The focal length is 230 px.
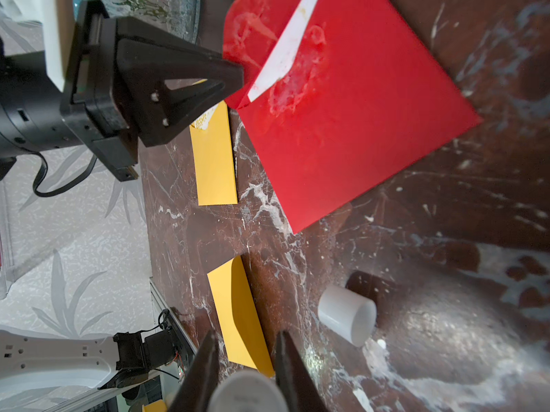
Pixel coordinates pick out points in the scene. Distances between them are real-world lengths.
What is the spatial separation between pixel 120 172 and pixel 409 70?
0.177 m

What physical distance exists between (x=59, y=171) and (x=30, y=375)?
20.40 inches

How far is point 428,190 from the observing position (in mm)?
115

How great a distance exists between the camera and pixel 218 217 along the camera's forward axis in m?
0.284

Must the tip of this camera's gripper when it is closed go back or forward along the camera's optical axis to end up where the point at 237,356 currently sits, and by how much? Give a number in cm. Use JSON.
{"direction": "back", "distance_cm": 1.8}

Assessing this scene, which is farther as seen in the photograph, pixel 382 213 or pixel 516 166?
pixel 382 213

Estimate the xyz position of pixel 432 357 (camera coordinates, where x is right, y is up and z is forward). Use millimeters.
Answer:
(74, -67, 121)

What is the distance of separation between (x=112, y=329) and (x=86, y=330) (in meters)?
0.071

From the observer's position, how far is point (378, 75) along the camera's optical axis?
121 millimetres

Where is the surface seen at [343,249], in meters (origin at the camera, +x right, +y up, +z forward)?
(0.041, -0.025, 0.151)

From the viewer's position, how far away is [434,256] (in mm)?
116

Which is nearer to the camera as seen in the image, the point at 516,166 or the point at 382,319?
the point at 516,166

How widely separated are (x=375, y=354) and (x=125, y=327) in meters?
0.838

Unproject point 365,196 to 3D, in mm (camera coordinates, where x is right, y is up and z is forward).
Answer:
(49, 5, 137)

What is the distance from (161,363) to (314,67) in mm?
559

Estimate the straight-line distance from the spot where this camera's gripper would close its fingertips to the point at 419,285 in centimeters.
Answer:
8.6

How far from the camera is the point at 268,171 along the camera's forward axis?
18.7 cm

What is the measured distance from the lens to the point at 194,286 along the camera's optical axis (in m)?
0.383

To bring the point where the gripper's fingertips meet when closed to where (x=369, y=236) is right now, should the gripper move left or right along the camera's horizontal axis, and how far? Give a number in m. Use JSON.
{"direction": "right", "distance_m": 0.063}

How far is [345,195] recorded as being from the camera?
142 millimetres

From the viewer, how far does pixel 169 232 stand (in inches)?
18.70

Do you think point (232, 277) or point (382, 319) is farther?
point (232, 277)

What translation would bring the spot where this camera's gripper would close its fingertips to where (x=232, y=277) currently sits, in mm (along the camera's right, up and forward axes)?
(-30, -14, 129)

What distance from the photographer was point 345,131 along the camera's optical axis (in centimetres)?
13.5

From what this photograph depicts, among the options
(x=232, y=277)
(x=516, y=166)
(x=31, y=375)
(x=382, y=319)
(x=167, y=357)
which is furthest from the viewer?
(x=167, y=357)

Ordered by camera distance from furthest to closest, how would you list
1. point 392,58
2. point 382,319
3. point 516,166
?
point 382,319 → point 392,58 → point 516,166

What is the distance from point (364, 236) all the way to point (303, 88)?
92 millimetres
